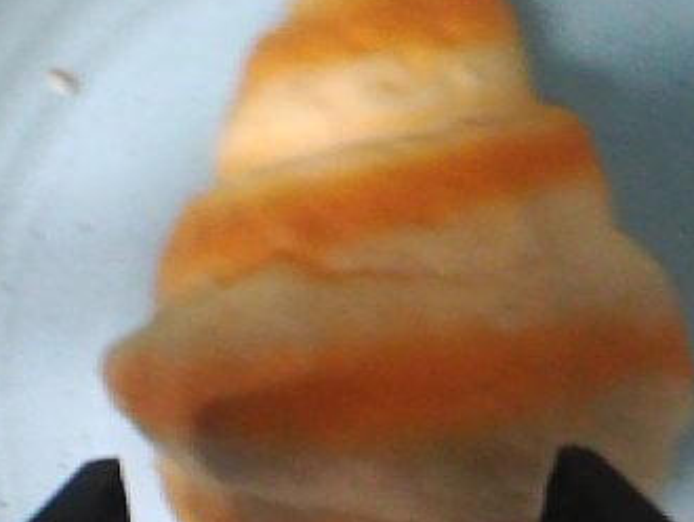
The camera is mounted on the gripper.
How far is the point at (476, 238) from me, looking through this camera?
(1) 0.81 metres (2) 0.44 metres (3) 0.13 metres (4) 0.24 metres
(3)
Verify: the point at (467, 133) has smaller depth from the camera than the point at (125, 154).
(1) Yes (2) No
(1)
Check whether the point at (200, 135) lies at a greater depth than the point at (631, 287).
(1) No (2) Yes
(2)
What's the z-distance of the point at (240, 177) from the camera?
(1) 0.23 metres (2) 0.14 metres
(2)
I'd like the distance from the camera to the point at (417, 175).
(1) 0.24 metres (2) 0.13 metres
(2)
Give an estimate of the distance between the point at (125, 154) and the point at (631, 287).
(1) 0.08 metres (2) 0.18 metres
(1)
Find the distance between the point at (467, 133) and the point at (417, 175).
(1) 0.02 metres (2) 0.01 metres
(2)
